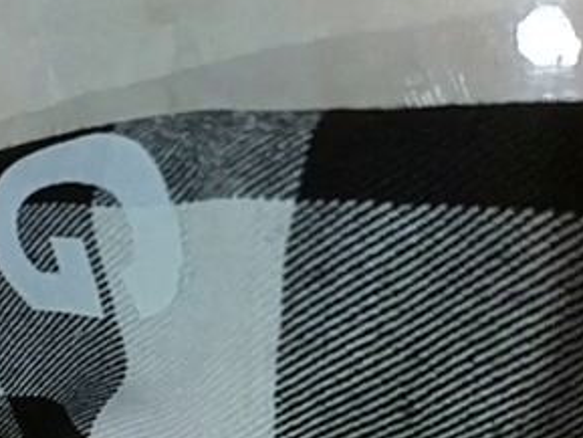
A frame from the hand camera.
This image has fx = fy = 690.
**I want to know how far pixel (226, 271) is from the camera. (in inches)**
Close to 3.0 in.

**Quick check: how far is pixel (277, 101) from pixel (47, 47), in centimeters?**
It's about 4.9 cm.

